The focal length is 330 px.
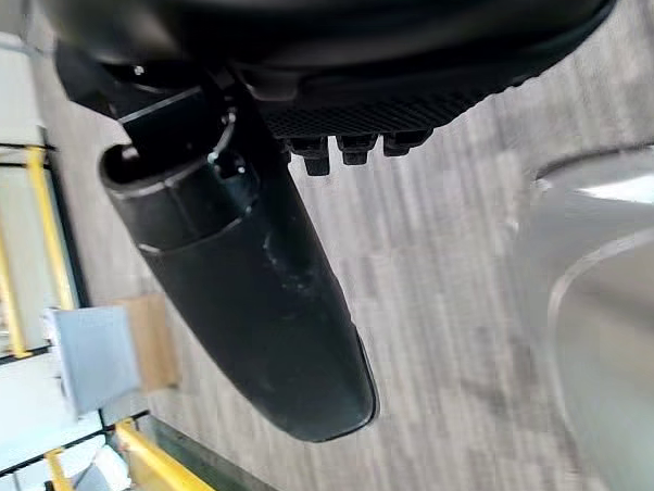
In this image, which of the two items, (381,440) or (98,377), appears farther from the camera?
(98,377)

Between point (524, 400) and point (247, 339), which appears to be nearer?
point (247, 339)

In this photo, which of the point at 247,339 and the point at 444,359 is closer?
the point at 247,339

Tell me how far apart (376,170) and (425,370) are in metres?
0.495

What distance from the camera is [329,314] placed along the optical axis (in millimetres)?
81

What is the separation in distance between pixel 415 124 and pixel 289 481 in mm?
1470

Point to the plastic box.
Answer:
(92, 355)

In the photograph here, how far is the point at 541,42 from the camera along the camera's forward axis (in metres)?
0.052

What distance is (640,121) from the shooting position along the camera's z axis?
1.559 ft

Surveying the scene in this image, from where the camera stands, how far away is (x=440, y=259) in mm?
716

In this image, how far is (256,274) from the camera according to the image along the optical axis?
6.9cm

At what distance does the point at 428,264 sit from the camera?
73.5cm

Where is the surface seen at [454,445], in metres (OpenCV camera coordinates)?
(0.292, 0.459, 0.749)

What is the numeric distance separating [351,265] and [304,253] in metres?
0.822

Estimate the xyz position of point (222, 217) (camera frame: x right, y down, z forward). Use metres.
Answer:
(-0.020, -0.005, 0.062)

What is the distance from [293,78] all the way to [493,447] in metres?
0.857

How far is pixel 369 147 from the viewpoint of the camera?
0.105 metres

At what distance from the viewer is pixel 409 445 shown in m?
0.829
